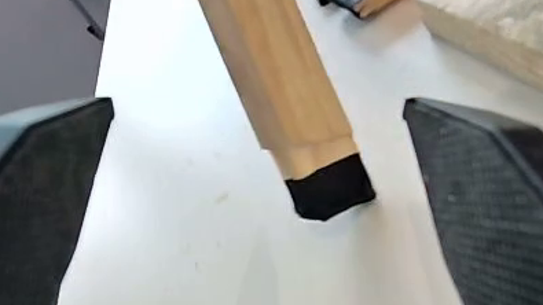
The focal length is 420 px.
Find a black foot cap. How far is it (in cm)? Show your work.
Position in the image: (330, 186)
Opposite edges: (294, 204), (368, 176)
Span in pixels = sqrt((368 - 294)^2 + (204 - 176)^2) = 79 px
Actual span ≈ 3.0 cm
Distance from the camera = focal length * actual span / span in pixels = 420 * 3.0 / 79 = 15.9 cm
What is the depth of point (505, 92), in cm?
16.1
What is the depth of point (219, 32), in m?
0.16
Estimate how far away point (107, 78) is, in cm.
38.7
